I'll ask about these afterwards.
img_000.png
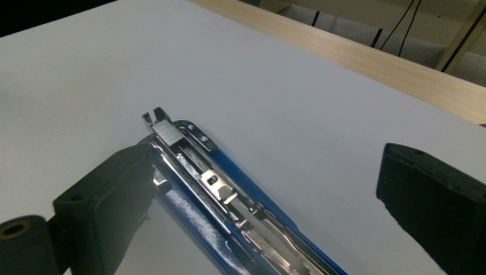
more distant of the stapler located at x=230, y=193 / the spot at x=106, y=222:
the stapler located at x=230, y=193
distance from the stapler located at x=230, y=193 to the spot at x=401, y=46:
133.8 cm
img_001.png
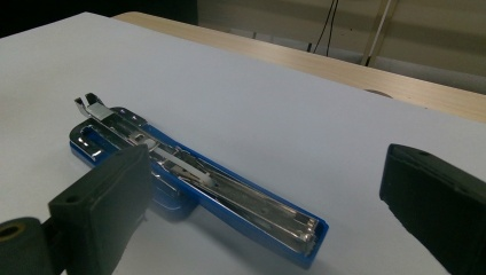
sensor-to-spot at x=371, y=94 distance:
27.0 cm
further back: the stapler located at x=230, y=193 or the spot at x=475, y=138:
the spot at x=475, y=138
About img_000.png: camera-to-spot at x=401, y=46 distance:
115.3 cm
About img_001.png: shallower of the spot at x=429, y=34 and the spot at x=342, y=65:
the spot at x=342, y=65
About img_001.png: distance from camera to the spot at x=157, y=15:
101.2 cm
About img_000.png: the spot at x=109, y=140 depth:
21.6 cm
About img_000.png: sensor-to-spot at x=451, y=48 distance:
107.0 cm
